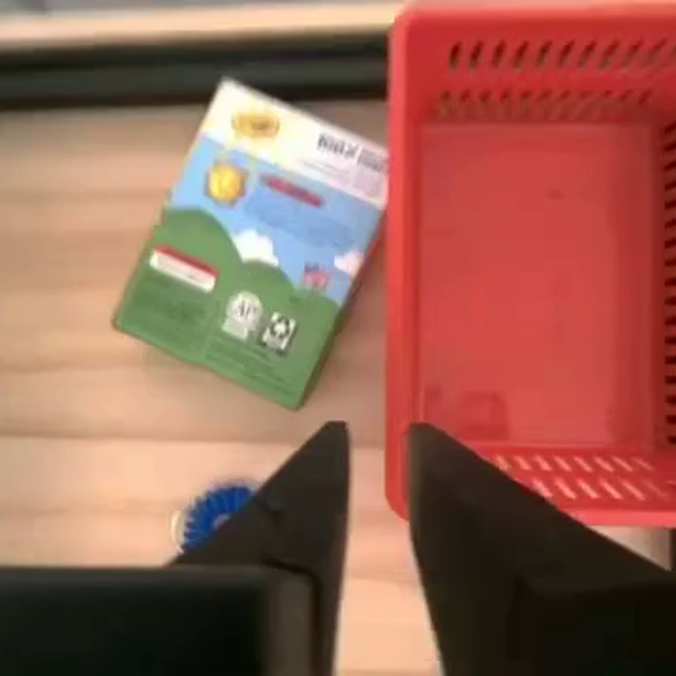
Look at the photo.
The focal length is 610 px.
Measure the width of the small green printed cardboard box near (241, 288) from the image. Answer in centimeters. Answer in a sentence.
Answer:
The span of the small green printed cardboard box near (241, 288) from edge to edge is 7.1 centimeters.
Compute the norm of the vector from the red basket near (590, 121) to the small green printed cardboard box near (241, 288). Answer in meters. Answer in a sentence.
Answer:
A straight line from the red basket near (590, 121) to the small green printed cardboard box near (241, 288) would be 0.136 meters long.
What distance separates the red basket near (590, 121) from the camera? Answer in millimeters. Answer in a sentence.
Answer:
The red basket near (590, 121) has a depth from the camera of 214 millimeters.
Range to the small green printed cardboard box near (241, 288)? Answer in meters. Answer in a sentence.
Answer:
The distance between the lens and the small green printed cardboard box near (241, 288) is 0.209 meters.
